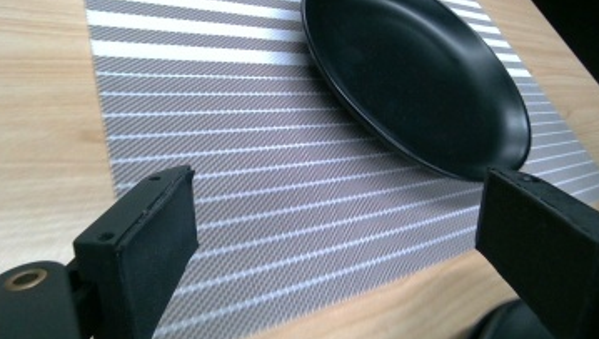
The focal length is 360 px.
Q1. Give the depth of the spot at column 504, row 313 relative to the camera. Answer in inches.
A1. 7.3 inches.

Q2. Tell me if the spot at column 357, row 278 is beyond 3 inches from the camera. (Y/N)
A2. Y.

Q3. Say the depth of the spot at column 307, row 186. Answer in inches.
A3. 8.1 inches.

